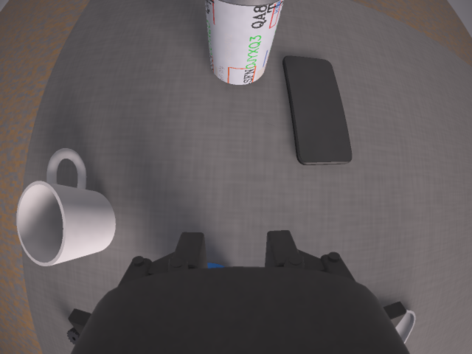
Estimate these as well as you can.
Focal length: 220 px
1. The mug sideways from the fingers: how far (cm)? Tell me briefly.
Just about 12.9 centimeters to the left.
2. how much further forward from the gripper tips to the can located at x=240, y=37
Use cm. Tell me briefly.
Still 10.5 centimeters.
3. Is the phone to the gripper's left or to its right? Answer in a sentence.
It's right for the phone.
